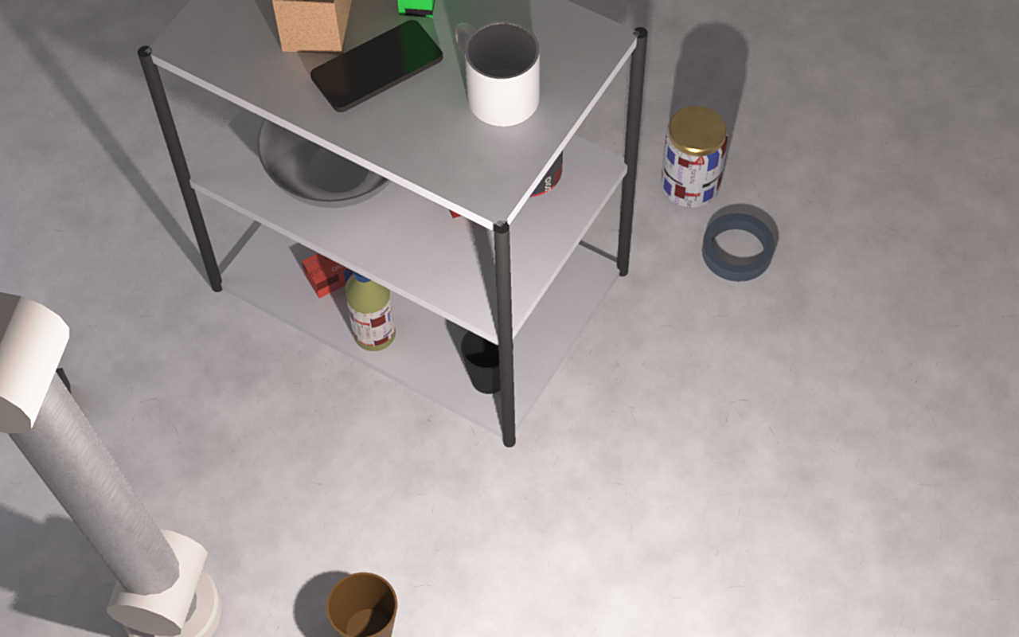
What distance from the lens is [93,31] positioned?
105.03 inches

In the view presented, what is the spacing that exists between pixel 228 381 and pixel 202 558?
12.78 inches

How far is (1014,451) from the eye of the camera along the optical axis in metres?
2.280

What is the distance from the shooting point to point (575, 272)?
2.414 metres

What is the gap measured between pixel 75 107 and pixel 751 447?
3.703ft

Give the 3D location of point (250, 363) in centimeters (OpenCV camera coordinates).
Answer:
(-35.5, 6.2, 236.6)

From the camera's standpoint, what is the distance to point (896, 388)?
7.644 ft

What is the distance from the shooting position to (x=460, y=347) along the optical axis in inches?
92.74

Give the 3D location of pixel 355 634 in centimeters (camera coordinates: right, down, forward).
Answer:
(-19.3, 39.5, 216.2)

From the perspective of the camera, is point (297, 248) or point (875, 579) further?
point (297, 248)

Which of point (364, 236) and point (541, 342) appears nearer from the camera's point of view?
point (364, 236)

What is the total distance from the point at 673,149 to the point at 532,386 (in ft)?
1.266

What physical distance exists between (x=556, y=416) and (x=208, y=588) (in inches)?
20.09

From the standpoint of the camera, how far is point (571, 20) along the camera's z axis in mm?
1996

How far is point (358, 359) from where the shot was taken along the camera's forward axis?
7.735ft

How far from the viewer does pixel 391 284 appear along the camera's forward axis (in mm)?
2115
